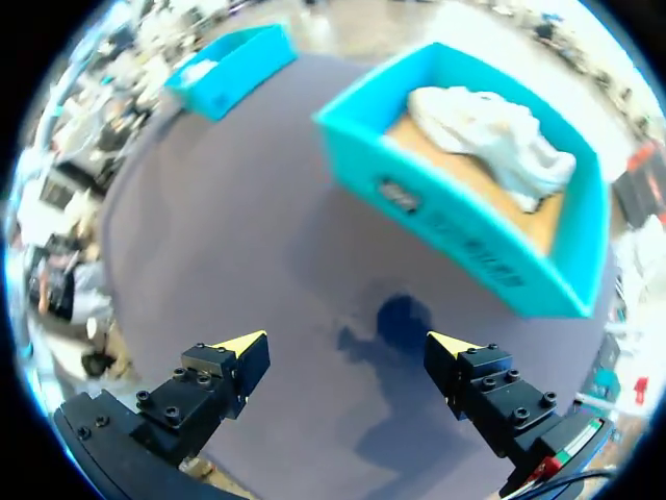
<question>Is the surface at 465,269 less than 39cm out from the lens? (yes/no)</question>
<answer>yes</answer>
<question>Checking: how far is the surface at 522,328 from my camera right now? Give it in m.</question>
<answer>Somewhere near 0.247m.</answer>
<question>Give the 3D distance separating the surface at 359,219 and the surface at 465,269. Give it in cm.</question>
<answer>My estimate is 16.8cm.</answer>
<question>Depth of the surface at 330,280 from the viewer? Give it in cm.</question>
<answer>About 30.0cm.</answer>
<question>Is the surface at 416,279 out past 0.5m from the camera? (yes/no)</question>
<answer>no</answer>
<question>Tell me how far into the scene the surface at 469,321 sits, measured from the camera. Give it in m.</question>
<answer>I'd estimate 0.264m.</answer>
